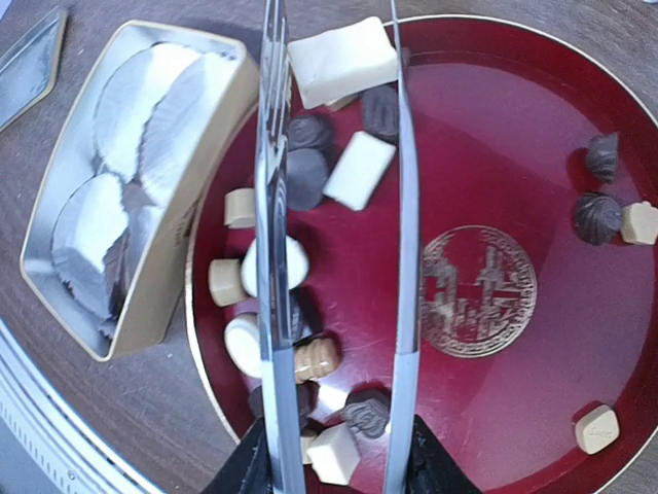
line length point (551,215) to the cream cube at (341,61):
13.9cm.
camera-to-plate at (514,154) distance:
17.0cm.
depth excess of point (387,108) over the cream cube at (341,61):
6.7cm.
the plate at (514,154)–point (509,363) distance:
11.4cm.
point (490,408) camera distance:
16.6cm.
